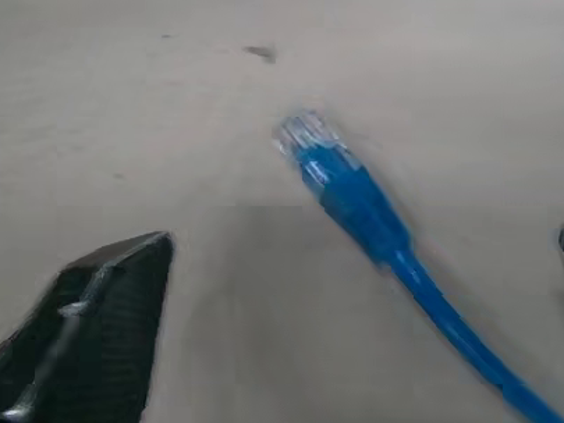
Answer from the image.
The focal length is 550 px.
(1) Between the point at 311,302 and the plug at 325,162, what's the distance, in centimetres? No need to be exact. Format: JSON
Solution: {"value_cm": 3}
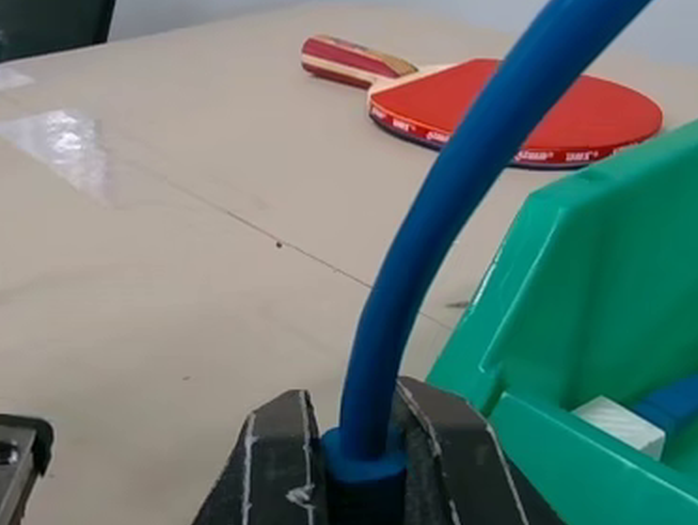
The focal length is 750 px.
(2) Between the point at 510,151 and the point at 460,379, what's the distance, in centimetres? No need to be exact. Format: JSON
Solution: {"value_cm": 9}
